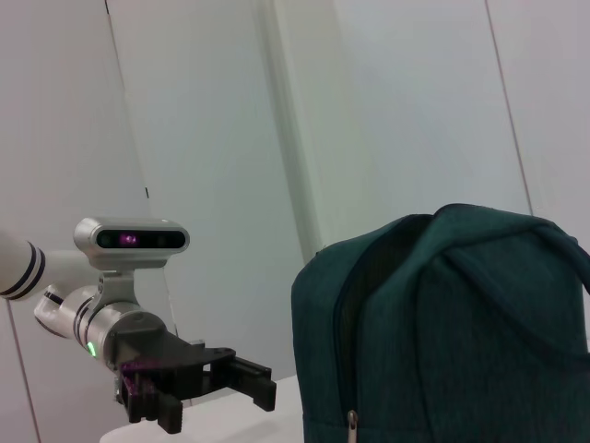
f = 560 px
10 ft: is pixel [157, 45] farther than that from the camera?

no

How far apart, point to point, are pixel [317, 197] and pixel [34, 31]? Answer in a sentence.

Between pixel [317, 197] and pixel [34, 31], the distance is 2.7 ft.

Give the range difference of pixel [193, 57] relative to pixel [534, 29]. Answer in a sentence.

From the viewpoint, pixel [193, 57] is farther than pixel [534, 29] by approximately 2.6 ft.

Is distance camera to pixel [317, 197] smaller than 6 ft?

yes

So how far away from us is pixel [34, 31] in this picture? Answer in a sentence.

Relative to the camera, pixel [34, 31] sits at a depth of 4.6 ft.

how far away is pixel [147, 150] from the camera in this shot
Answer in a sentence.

The distance from the camera to pixel [147, 150] is 4.7 ft.

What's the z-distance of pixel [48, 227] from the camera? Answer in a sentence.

In camera coordinates, pixel [48, 227] has a depth of 4.6 ft.

